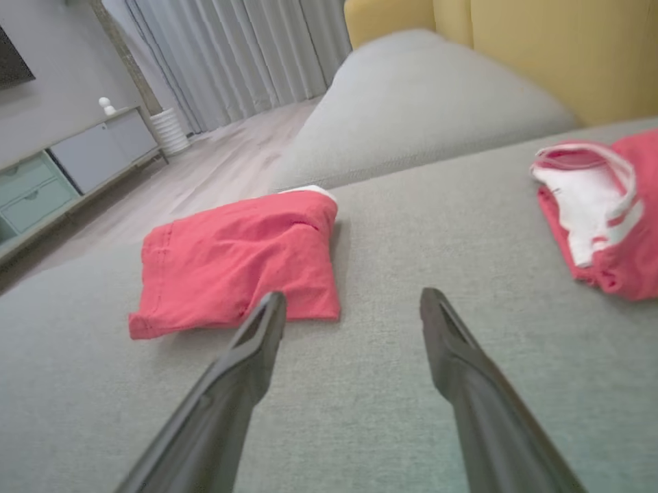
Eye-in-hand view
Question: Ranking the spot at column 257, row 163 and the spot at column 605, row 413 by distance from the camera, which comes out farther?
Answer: My answer is the spot at column 257, row 163.

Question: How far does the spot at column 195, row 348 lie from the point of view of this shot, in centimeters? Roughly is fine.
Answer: 24cm, roughly.

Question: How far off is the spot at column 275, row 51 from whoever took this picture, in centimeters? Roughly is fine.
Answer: Somewhere near 334cm.

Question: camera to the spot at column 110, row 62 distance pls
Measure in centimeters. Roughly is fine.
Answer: 292cm, roughly.

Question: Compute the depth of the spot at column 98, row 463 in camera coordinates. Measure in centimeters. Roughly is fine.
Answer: I'd say 19cm.

